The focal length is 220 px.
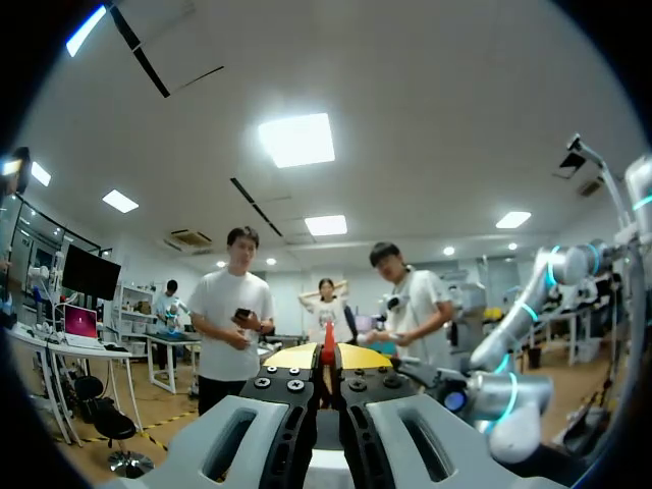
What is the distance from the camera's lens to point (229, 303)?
44.72 inches

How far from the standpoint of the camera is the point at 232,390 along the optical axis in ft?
3.302

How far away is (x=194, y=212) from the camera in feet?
9.110

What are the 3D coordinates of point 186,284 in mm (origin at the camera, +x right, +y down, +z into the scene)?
(-3745, 859, 4681)

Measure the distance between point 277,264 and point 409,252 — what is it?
3.134m

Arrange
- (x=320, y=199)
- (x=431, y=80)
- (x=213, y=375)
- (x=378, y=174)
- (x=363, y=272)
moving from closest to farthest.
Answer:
(x=213, y=375) < (x=431, y=80) < (x=378, y=174) < (x=320, y=199) < (x=363, y=272)

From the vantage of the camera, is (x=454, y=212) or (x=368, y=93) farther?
(x=454, y=212)

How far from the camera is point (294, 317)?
531.5 cm

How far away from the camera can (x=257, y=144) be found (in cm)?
175.4

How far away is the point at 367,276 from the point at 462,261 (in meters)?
2.702

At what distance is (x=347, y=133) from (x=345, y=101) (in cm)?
36.7

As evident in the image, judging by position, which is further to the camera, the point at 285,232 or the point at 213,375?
the point at 285,232

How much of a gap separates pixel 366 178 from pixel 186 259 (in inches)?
180.48

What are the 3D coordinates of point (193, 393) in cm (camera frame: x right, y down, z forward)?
(-182.4, 188.1, 195.4)

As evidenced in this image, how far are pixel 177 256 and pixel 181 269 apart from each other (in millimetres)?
474

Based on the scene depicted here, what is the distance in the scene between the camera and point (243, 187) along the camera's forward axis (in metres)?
2.388

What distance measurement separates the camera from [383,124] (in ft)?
5.288

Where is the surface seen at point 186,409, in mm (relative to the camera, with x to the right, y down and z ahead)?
(-1620, 1772, 1521)

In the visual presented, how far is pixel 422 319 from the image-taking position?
1087 mm

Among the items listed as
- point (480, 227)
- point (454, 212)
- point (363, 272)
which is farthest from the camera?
point (363, 272)

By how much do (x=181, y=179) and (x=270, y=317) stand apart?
2.033m

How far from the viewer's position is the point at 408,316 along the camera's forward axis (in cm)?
115.5

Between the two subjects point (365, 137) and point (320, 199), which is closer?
point (365, 137)
